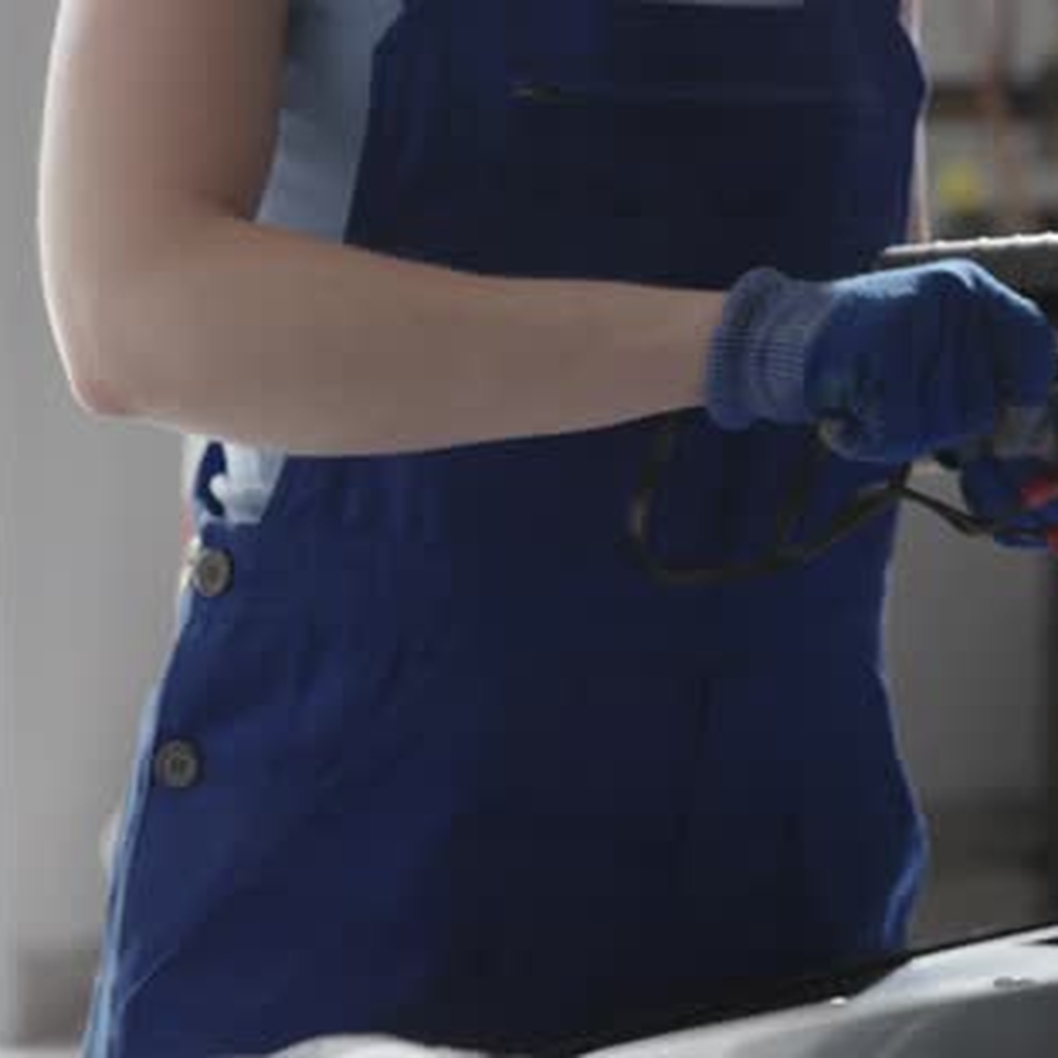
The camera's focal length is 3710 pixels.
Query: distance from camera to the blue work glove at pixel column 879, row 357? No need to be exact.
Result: 144 cm
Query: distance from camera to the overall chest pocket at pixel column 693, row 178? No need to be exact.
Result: 158 cm
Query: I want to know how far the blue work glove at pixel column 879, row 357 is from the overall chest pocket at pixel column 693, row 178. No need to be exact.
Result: 18 cm
